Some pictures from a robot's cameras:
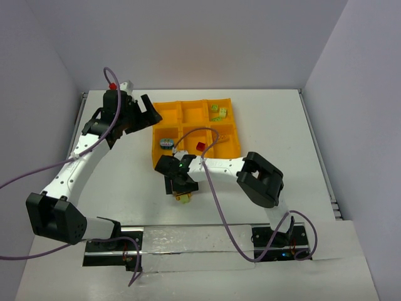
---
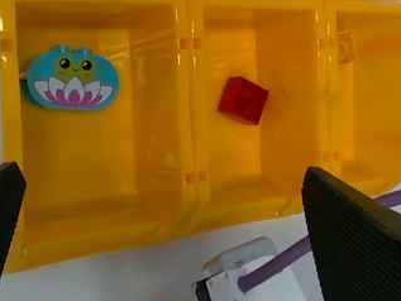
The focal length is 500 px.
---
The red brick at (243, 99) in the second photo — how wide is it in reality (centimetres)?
around 3.8 centimeters
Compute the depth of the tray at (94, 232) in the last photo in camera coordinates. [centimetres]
around 33.4 centimeters
